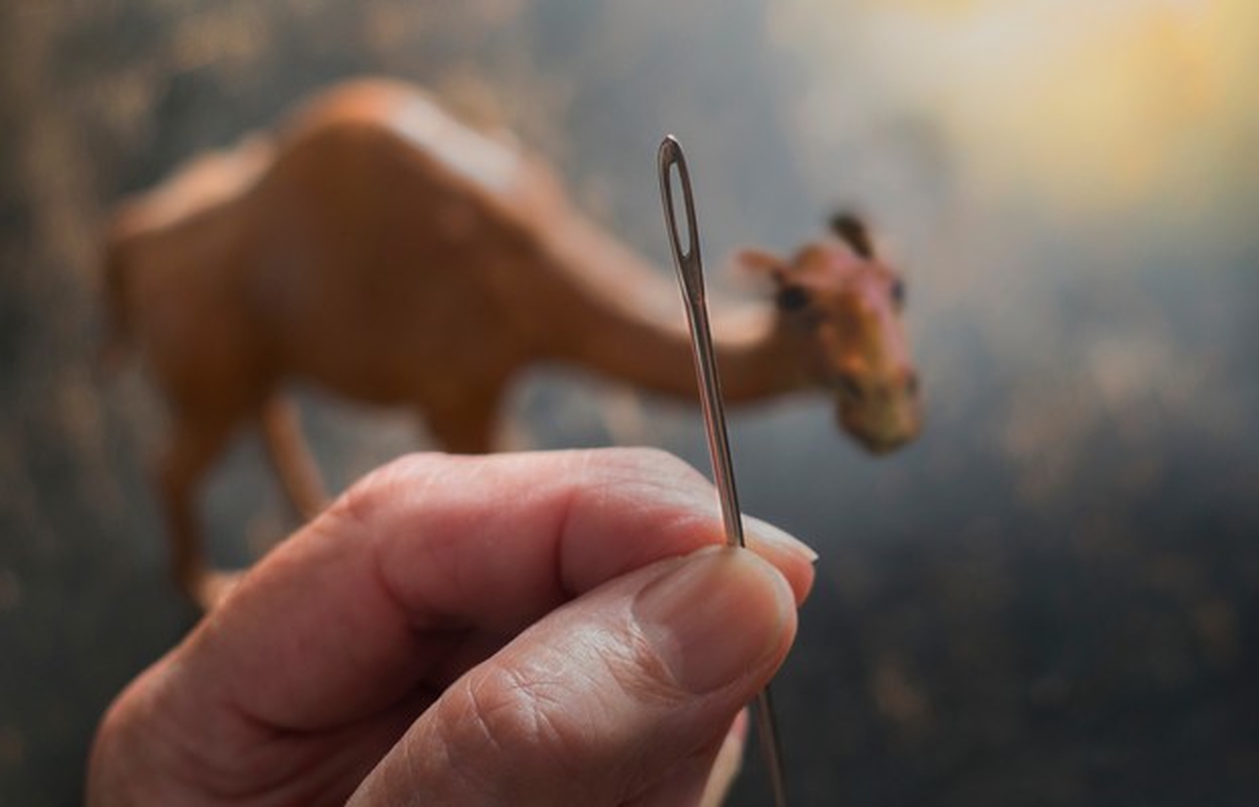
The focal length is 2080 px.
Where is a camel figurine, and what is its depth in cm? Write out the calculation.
Pixel: (438, 299)
Endpoints: (105, 281), (898, 317)
Size in the image = sqrt((898 - 105)^2 + (317 - 281)^2) = 794 px
Real size ≈ 12.0 cm
Distance = focal length * real size / size in the image = 2080 * 12.0 / 794 = 31.4 cm
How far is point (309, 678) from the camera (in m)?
0.216
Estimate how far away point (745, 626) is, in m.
0.188
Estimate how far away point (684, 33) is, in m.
0.348
